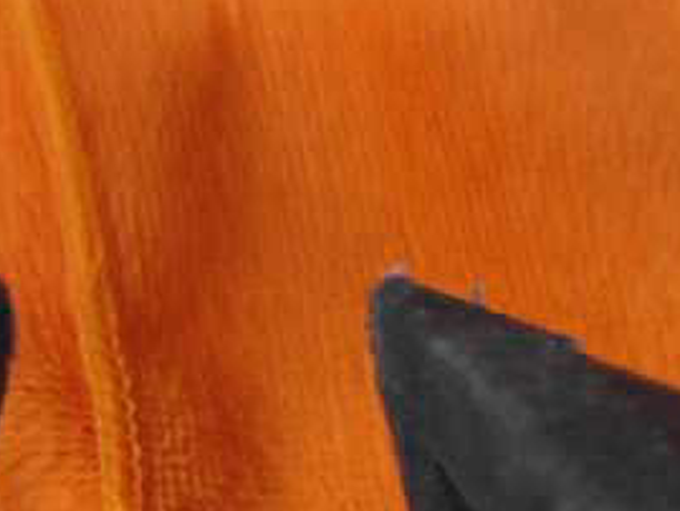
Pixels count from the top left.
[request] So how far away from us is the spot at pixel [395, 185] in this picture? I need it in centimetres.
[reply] about 24.6cm
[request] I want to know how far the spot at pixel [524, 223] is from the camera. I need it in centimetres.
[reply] about 24.4cm
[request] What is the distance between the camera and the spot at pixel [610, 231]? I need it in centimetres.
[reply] about 24.3cm
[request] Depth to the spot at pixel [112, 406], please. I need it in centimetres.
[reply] about 23.5cm
